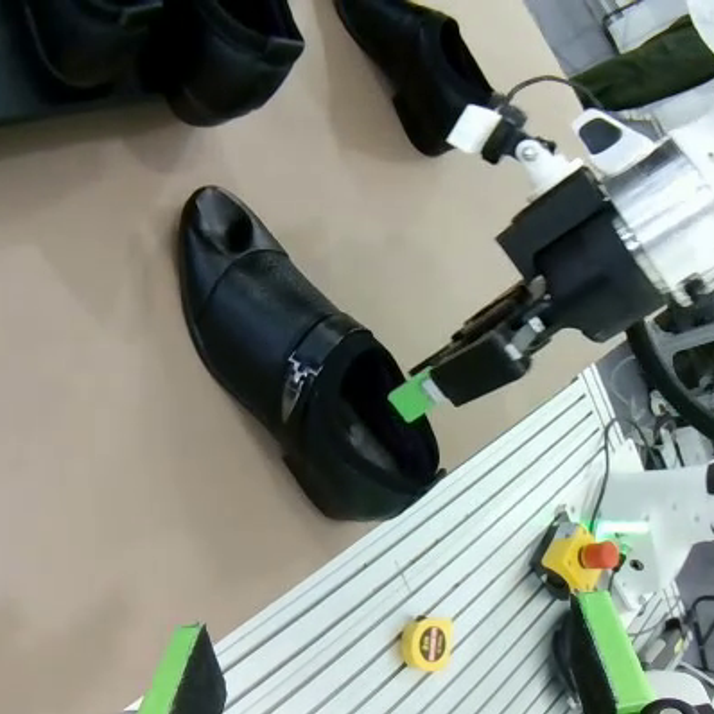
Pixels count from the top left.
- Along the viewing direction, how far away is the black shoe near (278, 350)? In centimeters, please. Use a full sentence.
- The black shoe near (278, 350) has a depth from the camera of 42.0 centimeters.
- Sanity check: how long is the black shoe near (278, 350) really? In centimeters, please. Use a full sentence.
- The estimate for the length of the black shoe near (278, 350) is 26.4 centimeters.
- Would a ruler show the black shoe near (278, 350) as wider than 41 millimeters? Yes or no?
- yes
